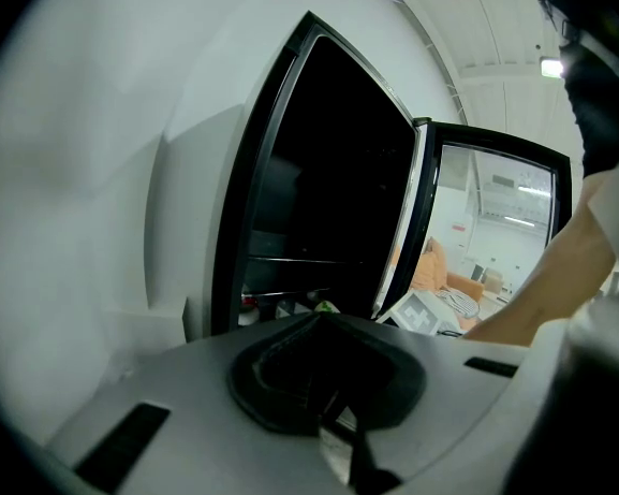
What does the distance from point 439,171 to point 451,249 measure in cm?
223.1

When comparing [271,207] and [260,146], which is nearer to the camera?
[260,146]

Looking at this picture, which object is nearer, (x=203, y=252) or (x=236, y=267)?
(x=236, y=267)

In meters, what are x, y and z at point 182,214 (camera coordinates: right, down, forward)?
(-0.371, -0.090, 0.403)

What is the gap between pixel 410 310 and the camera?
18.4cm

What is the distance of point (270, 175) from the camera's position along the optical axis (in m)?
0.458

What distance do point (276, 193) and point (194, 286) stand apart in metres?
0.409

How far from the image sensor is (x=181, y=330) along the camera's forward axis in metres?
0.394

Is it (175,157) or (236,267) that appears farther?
(175,157)

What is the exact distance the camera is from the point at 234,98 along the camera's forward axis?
1.164ft

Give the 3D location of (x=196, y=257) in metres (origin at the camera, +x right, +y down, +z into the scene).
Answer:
(-0.356, 0.036, 0.461)

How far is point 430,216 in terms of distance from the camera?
0.310m

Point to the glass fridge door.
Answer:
[497,231]

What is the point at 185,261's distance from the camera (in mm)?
444

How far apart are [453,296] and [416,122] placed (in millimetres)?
1516

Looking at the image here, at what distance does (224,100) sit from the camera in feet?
1.130

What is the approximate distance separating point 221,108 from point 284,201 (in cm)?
35.3

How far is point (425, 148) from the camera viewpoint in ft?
0.942
